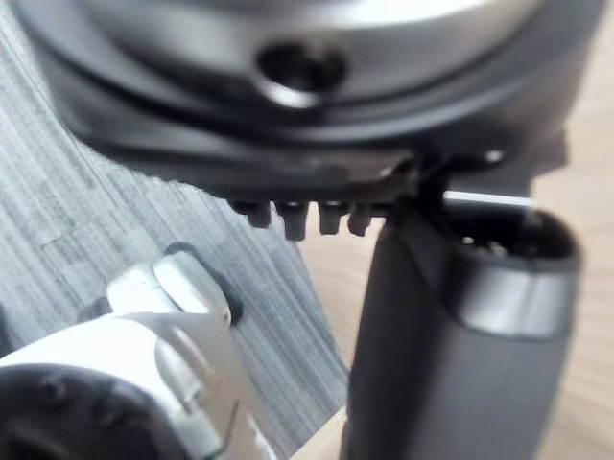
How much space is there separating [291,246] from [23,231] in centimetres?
48.1

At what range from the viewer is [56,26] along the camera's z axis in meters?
0.04

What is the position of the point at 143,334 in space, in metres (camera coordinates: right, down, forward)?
(-0.084, 0.041, 0.136)

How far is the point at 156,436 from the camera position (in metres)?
0.11

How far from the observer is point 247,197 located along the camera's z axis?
7.8 centimetres

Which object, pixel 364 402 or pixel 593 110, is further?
pixel 593 110

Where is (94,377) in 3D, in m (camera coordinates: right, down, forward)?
(-0.090, 0.051, 0.114)

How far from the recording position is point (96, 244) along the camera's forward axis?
532 mm

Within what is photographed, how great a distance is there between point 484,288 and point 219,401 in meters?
0.14

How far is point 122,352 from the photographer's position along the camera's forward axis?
126 millimetres

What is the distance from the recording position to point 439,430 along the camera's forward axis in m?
0.05

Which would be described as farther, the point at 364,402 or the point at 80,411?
the point at 80,411

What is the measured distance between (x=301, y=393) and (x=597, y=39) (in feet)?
2.24

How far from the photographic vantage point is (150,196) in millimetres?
562

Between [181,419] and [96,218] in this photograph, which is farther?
[96,218]

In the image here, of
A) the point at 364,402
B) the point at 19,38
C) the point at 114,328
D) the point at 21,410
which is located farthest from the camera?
the point at 19,38

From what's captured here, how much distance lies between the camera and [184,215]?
0.58m

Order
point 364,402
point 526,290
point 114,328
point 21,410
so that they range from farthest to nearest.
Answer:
point 114,328, point 21,410, point 364,402, point 526,290

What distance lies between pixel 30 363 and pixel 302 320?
550 mm

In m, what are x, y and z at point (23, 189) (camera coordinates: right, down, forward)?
(-0.527, -0.107, 0.500)

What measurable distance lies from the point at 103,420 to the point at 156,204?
53.9 centimetres

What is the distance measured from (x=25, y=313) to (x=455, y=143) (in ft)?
2.34

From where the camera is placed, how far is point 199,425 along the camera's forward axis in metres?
0.12
